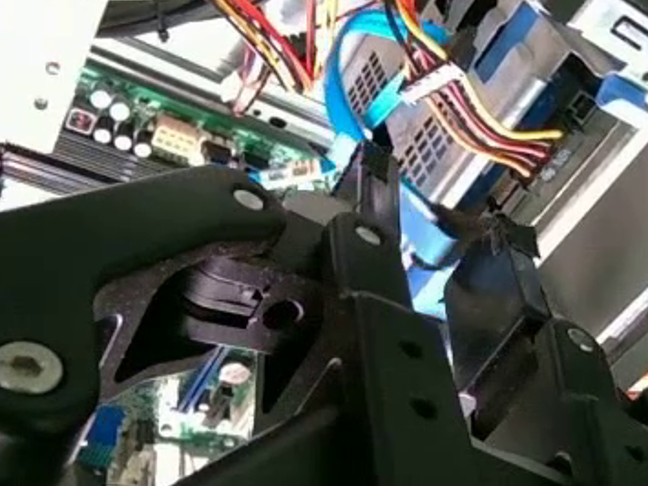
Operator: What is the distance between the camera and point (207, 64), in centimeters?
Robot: The camera is 34.5 centimeters from point (207, 64).
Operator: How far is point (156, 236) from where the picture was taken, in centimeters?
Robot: That's 9.3 centimeters.
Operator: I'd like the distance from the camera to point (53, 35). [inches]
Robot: 6.7 inches.
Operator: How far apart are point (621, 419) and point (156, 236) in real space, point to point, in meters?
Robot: Roughly 0.067 meters in a straight line.
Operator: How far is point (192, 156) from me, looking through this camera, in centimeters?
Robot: Looks like 35.6 centimeters.
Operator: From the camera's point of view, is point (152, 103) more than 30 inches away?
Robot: no
